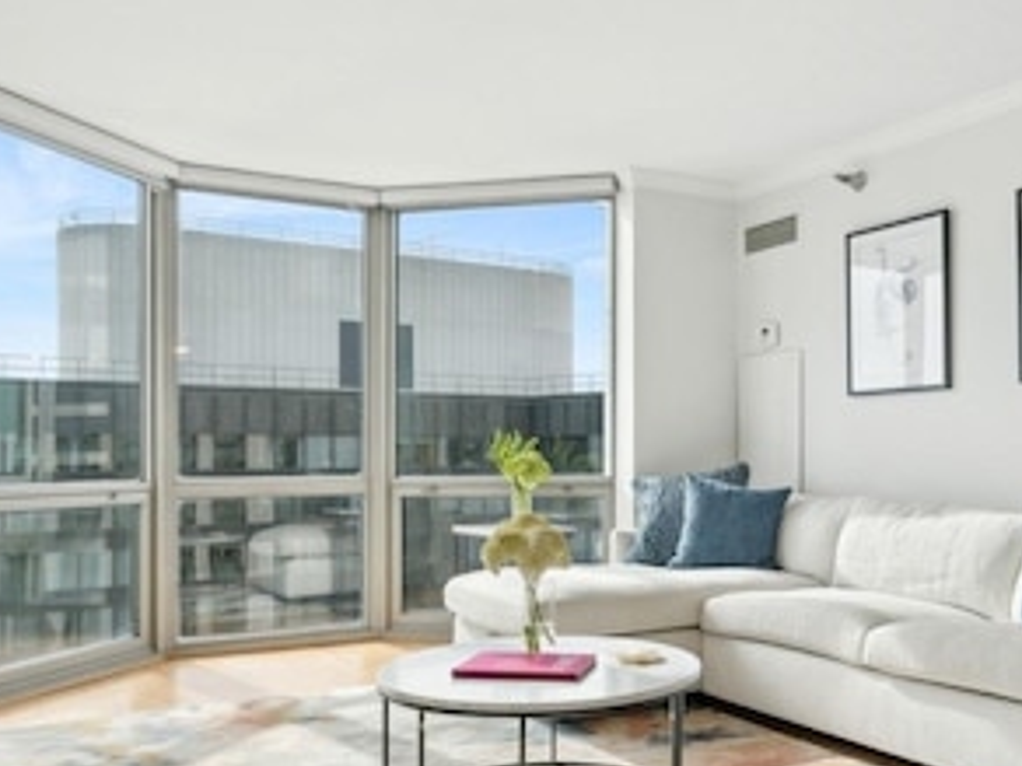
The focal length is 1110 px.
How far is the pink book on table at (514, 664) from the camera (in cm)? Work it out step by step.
Edges: (455, 664), (595, 667)
Physical size ≈ 36.6 cm
Size in pixels = √((595 - 455)² + (667 - 664)²) = 140 px
Distance from the camera = focal length × physical size / size in pixels = 1110 × 36.6 / 140 = 290.2 cm
